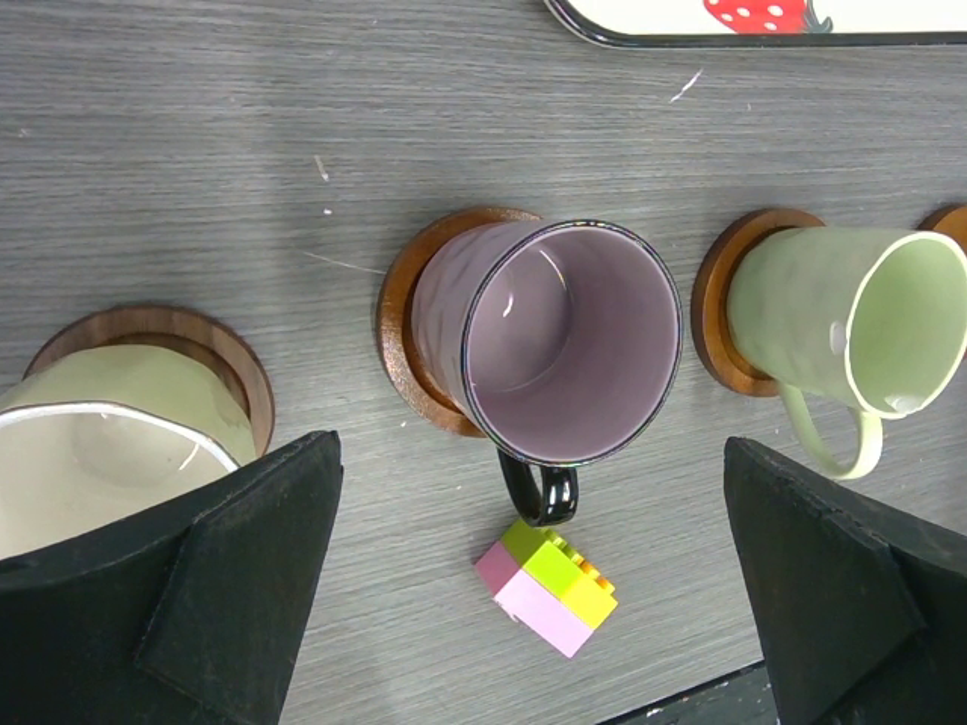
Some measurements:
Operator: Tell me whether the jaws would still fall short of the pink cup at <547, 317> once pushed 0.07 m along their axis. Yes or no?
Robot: yes
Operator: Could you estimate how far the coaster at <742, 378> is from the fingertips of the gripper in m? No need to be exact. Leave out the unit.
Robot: 0.26
